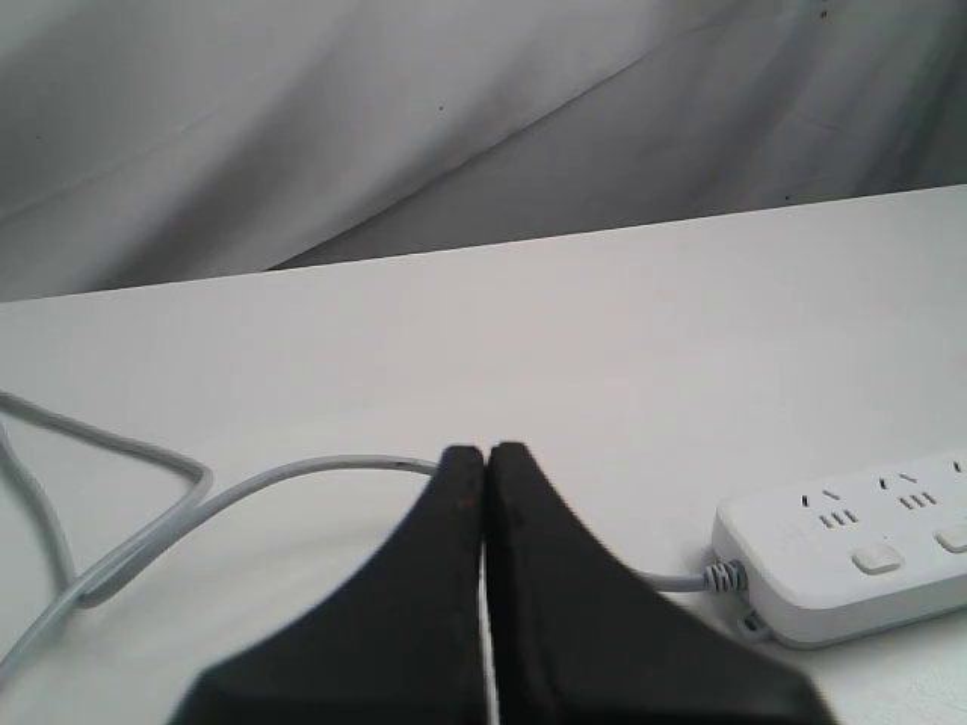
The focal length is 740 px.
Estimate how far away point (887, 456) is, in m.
0.42
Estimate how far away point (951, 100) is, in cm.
110.3
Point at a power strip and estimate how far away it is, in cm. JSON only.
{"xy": [854, 555], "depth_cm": 31.7}
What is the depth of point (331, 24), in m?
0.79
